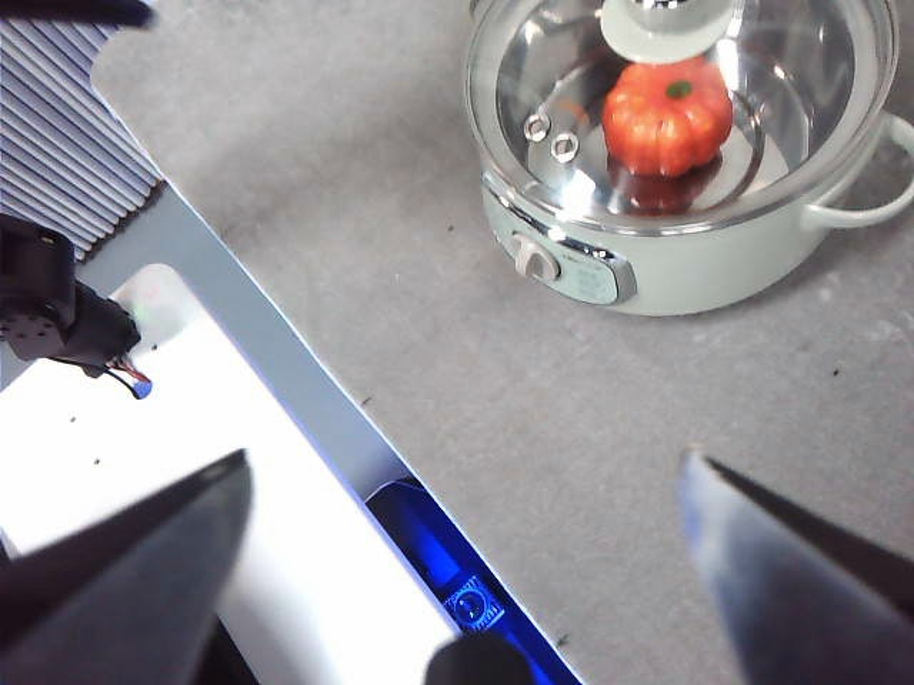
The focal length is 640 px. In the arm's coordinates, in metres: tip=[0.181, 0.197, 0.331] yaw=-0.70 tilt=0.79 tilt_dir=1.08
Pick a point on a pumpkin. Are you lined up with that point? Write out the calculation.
Pumpkin: at (666, 117)
Spot straight below the gripper: (562, 568)
Offset right in the image ≈ 0.081 m
Offset up in the image ≈ 0.255 m
Image right, in the arm's axes = (cos(yaw), sin(yaw)) = (cos(-0.70), sin(-0.70)) = (0.765, -0.644)
Image up, in the arm's axes = (-sin(yaw), cos(yaw)) = (0.644, 0.765)
Move = offset right × image right + offset up × image up = 0.081 × (0.765, -0.644) + 0.255 × (0.644, 0.765) = (0.226, 0.143) m
Goal = tip + move = (0.181, 0.197) + (0.226, 0.143) = (0.407, 0.340) m
Length of the move = √(0.226² + 0.143²) = 0.267 m
Lined up (within 0.02 m)? 0.267 ≥ 0.02, so no
